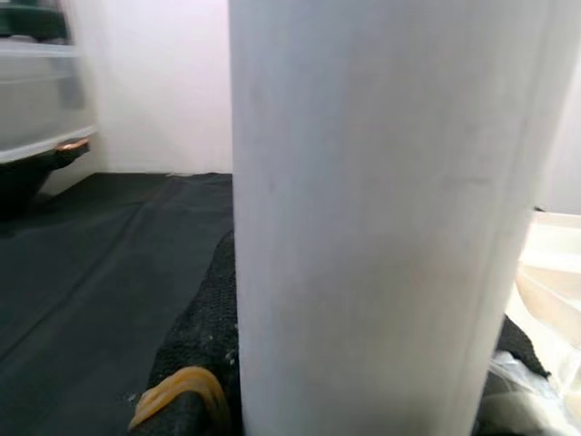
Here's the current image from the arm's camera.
Input: 5 in — is the spot at x=166, y=361 closer than that to the camera?
Output: yes
Input: I'm trying to figure out if the spot at x=48, y=418 or the spot at x=127, y=235 is closer to the camera. Which? Answer in a sentence.
Output: The closer one is the spot at x=48, y=418.
Input: The spot at x=295, y=352: less than 6 in from camera?
Output: yes
